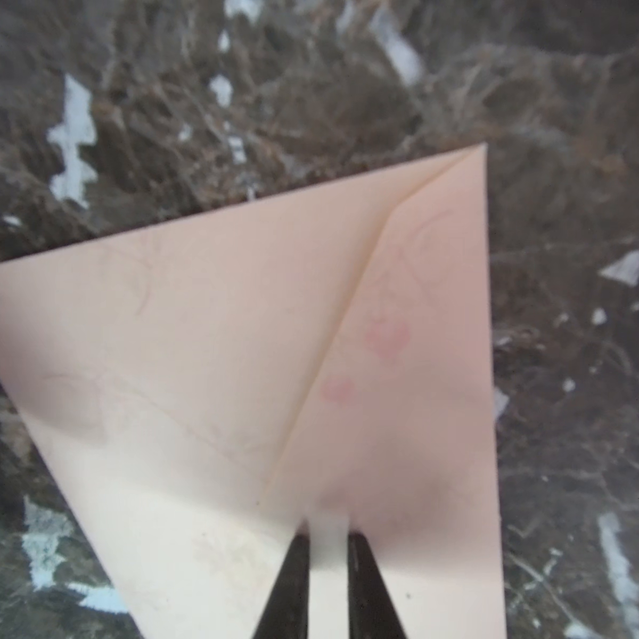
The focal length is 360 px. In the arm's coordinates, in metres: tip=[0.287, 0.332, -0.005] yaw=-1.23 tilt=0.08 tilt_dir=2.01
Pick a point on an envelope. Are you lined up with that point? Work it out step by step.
Envelope: pixel (241, 362)
Going straight down, the gripper lands at: (321, 525)
Gap right in the picture ≈ -0.017 m
Gap up in the picture ≈ 0.044 m
Picture right, in the arm's axes = (cos(yaw), sin(yaw)) = (cos(-1.23), sin(-1.23)) = (0.334, -0.942)
Picture up, in the arm's axes = (-sin(yaw), cos(yaw)) = (0.942, 0.334)
Move = gap right * picture right + gap up * picture up = -0.017 * (0.334, -0.942) + 0.044 * (0.942, 0.334) = (0.036, 0.031) m
Goal = tip + move = (0.287, 0.332) + (0.036, 0.031) = (0.323, 0.363) m
Distance to move = sqrt(0.036^2 + 0.031^2) = 0.048 m
Lined up (within 0.02 m)? 0.048 >= 0.02, so no
